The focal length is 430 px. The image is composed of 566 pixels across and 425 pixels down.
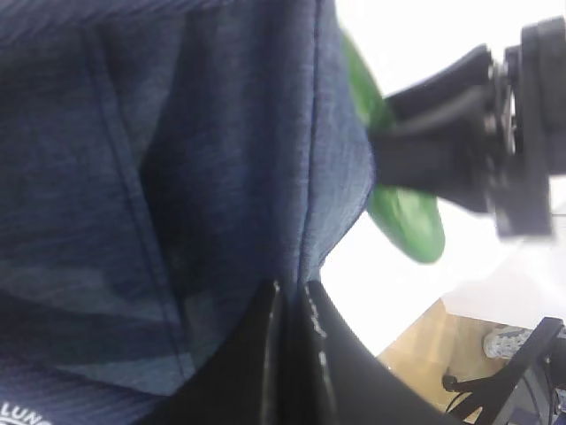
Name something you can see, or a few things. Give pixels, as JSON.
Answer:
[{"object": "cucumber", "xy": [398, 208]}]

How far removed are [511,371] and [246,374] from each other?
66.3 cm

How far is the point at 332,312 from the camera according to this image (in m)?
0.097

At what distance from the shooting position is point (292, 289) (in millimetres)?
116

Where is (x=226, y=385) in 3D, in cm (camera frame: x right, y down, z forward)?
(-0.9, 3.0, 7.0)

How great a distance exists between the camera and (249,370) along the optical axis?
0.075 m

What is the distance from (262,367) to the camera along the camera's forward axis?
7.7cm

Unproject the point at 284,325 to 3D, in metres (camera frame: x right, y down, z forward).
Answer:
(0.000, 0.030, 0.102)

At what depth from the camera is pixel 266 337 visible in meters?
0.086

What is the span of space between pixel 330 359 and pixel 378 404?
0.015 meters

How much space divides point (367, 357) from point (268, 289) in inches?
1.37

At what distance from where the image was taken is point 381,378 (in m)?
0.073

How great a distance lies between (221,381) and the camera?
7.2 cm

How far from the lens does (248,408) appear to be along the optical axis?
6.4 cm
